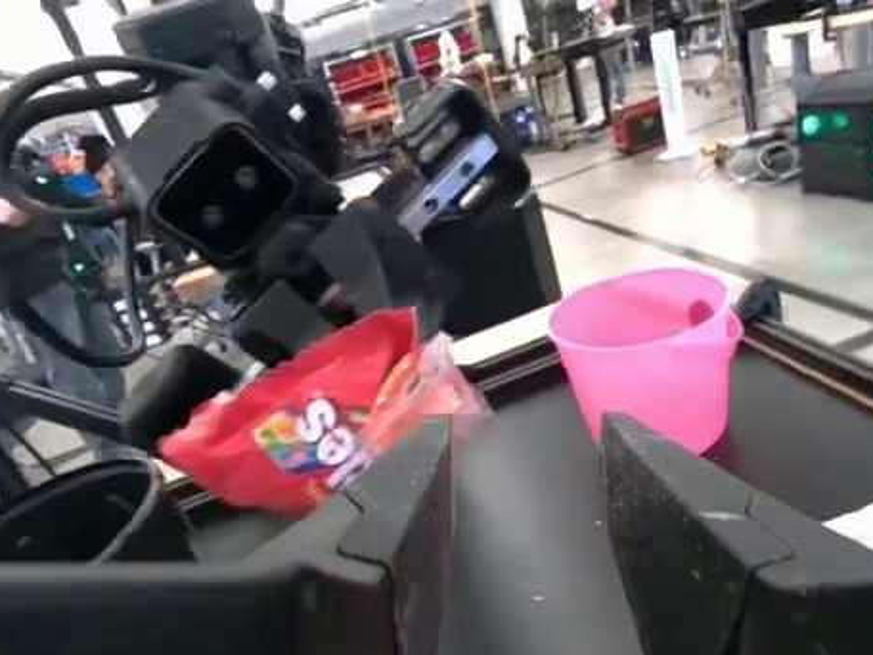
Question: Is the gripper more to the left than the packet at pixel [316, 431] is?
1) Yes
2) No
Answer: 2

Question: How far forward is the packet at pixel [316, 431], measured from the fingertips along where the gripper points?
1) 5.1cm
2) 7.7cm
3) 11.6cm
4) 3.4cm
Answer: 4

